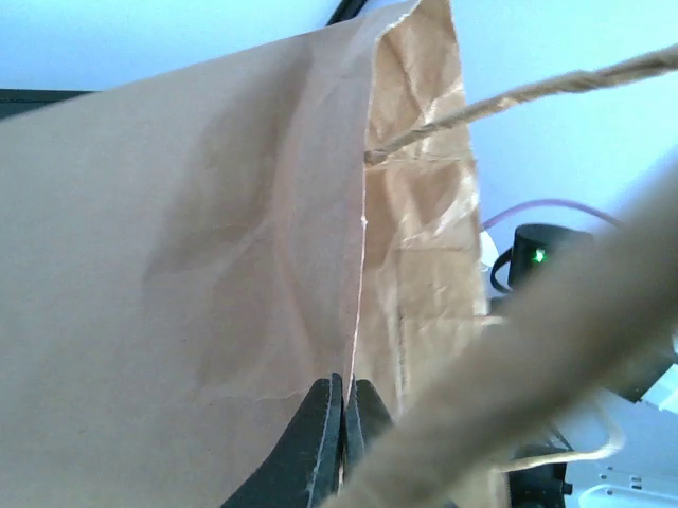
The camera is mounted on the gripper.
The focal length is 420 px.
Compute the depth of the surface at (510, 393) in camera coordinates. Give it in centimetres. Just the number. 13
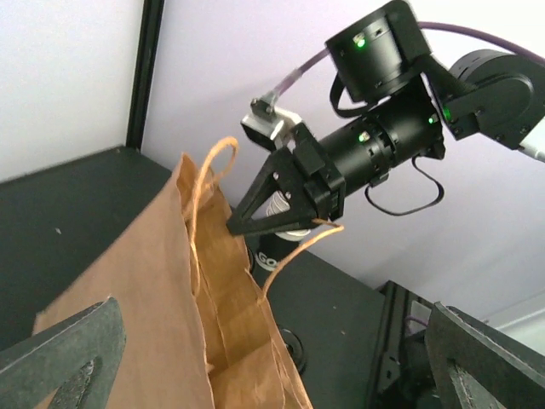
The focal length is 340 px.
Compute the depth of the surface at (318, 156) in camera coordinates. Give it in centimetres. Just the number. 26
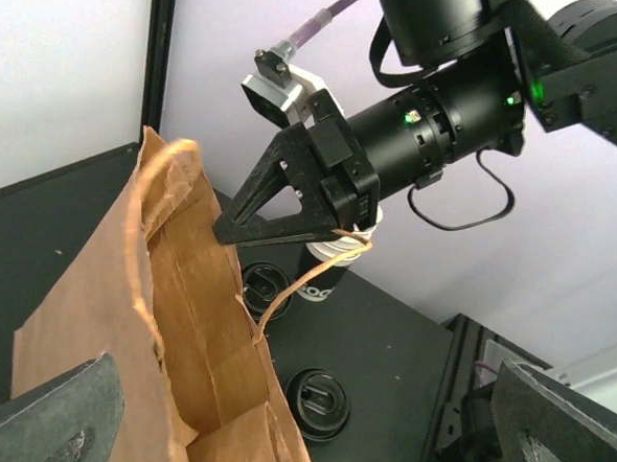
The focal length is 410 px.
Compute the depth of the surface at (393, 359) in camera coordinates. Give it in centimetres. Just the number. 63
